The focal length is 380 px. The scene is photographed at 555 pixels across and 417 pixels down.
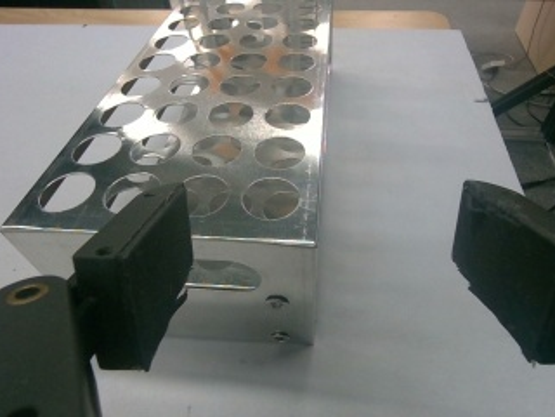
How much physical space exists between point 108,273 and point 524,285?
0.08m

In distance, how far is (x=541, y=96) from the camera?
1438 millimetres

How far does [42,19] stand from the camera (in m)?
0.50

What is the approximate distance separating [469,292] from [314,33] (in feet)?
0.52

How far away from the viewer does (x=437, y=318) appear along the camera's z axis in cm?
17.0

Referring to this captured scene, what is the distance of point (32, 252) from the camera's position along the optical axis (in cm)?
13.2

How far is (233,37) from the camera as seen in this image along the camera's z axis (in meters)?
0.21

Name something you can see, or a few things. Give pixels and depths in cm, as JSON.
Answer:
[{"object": "tube rack", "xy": [215, 131], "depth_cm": 15.4}]

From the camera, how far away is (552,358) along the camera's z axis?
0.07m

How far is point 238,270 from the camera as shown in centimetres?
13.4

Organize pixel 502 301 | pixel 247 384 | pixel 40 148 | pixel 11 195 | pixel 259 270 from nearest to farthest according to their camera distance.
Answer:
pixel 502 301, pixel 259 270, pixel 247 384, pixel 11 195, pixel 40 148

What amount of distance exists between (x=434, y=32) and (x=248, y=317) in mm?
348

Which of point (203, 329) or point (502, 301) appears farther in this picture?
point (203, 329)

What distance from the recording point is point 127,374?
164 millimetres

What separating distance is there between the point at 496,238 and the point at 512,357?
10.7cm

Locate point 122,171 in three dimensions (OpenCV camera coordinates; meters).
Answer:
(-0.056, -0.014, 0.140)

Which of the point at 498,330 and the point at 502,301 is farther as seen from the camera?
the point at 498,330

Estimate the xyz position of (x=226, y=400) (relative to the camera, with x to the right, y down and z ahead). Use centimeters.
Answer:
(-2.1, 7.8, 15.3)
